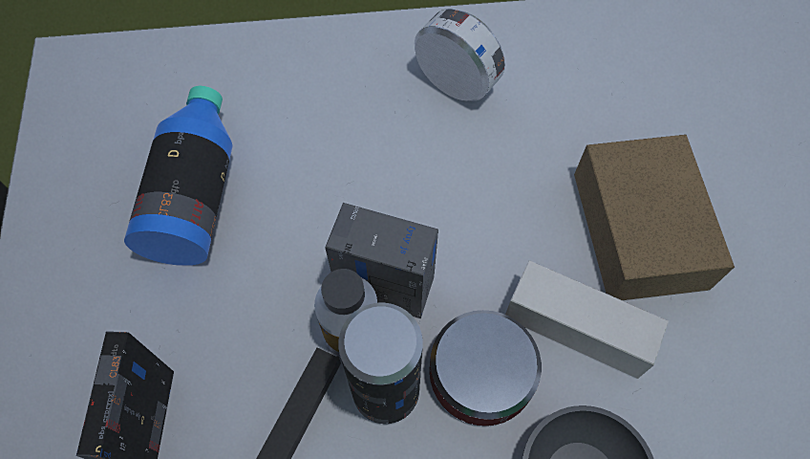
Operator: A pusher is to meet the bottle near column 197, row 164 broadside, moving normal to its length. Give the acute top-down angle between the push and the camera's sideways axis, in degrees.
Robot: 5 deg.
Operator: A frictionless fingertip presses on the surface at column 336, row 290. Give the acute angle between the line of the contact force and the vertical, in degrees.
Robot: 0 deg.
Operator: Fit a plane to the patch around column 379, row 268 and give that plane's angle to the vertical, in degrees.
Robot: 1 deg.
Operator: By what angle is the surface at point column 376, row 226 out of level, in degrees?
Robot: 0 deg.
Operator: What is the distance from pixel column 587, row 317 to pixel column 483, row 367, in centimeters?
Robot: 9.0 cm.
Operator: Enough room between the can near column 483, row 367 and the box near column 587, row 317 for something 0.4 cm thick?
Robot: Yes.
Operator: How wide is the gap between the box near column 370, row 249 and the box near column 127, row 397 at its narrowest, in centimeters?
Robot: 14.4 cm.
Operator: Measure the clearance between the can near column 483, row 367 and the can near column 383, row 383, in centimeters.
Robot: 0.9 cm.
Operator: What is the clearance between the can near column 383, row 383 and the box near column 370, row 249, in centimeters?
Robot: 3.9 cm.
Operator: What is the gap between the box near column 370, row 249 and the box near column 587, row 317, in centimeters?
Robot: 6.6 cm.
